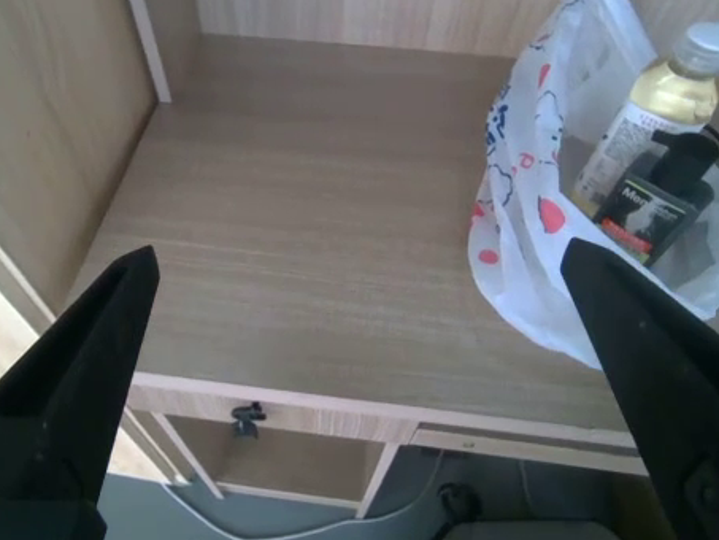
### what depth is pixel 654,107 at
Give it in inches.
Approx. 16.8 inches

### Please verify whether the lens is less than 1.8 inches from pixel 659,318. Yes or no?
No

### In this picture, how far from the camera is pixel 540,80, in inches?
Approx. 17.6 inches

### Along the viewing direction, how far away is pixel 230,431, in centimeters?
Approx. 93.5 centimeters

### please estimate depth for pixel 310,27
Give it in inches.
Approx. 25.2 inches

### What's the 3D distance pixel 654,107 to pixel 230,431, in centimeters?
Approx. 79.8 centimeters

